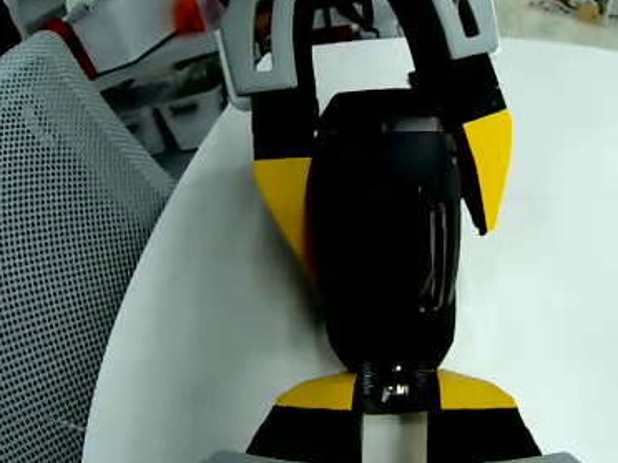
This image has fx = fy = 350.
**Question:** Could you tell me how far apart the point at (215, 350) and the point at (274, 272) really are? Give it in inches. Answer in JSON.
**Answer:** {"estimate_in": 2.0}

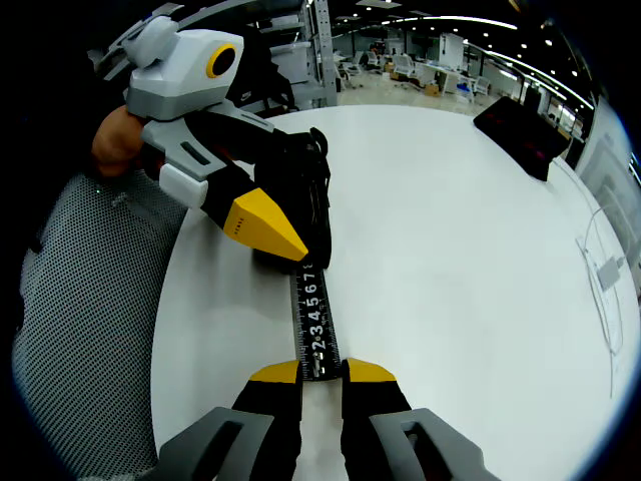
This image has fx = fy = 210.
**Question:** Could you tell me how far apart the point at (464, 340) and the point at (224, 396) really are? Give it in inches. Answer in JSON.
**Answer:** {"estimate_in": 7.1}

